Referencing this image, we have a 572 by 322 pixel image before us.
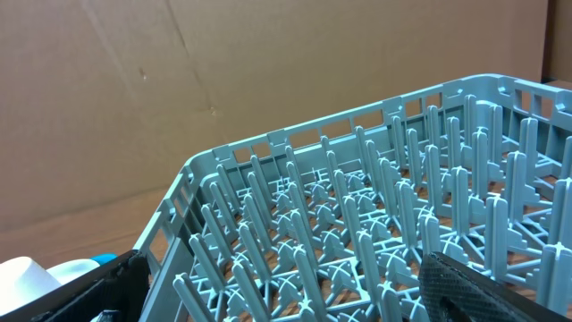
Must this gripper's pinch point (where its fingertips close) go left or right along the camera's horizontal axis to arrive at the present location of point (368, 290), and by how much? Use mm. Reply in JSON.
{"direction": "right", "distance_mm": 75}

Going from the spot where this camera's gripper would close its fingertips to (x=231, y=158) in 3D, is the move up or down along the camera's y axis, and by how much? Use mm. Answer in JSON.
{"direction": "up", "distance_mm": 36}

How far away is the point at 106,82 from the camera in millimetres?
566

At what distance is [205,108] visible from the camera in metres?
0.592

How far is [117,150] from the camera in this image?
63.0 cm

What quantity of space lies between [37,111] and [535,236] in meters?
0.822

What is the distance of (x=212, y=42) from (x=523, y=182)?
50.8 cm

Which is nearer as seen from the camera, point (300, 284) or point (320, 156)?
point (300, 284)

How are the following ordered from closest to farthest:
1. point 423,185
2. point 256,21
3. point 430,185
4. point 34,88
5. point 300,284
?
1. point 300,284
2. point 430,185
3. point 423,185
4. point 256,21
5. point 34,88

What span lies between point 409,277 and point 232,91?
1.482ft

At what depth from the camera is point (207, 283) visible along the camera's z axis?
33.7cm

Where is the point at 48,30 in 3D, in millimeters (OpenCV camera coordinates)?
(-428, -235, 523)

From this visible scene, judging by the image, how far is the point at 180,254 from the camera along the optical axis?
0.347m

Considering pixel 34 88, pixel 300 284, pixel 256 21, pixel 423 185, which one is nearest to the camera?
pixel 300 284

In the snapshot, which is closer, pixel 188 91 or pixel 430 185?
pixel 430 185

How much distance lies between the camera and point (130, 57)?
54.7 centimetres

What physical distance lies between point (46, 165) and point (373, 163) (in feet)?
2.294

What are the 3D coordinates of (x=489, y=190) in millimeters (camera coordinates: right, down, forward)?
(253, 37, 353)

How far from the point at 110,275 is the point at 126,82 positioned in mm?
587

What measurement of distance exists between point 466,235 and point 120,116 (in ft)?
2.063

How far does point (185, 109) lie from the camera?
592 millimetres

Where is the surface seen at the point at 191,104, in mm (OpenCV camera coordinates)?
(-186, -113, 588)

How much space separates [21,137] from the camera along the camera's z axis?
2.014 feet

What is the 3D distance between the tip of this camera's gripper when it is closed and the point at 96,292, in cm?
5.2

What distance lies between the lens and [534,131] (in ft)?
1.080

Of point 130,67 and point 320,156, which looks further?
point 130,67

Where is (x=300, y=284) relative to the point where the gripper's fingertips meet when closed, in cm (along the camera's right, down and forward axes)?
(1.8, 9.6, 20.8)
